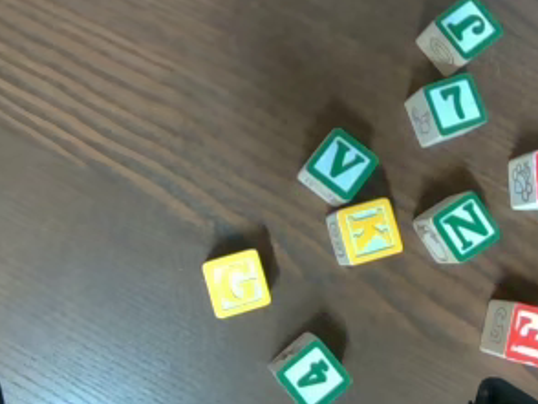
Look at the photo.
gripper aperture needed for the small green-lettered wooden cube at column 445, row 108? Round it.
My estimate is 4 centimeters.

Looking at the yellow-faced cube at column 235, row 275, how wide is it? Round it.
Somewhere near 3 centimeters.

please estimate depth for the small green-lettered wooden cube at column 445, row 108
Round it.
About 33 centimeters.

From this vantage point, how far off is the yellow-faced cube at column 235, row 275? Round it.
Approximately 31 centimeters.

